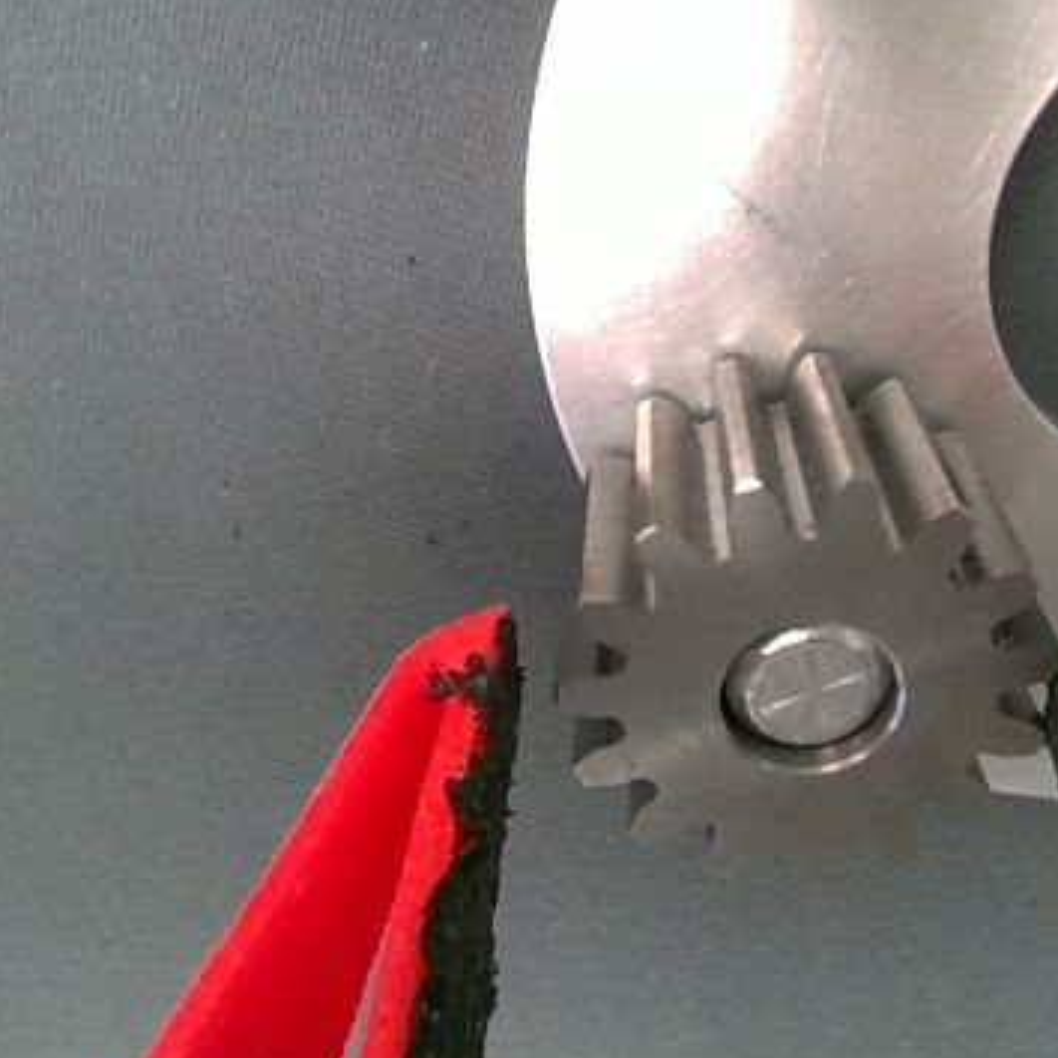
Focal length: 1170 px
Q: Does the smaller gear at (x=796, y=620) stretch wider than 90 mm? Reply YES or NO.
A: NO
Q: Give me the range from the camera to the smaller gear at (x=796, y=620). Use millimeters. Leave out the unit.
A: 91
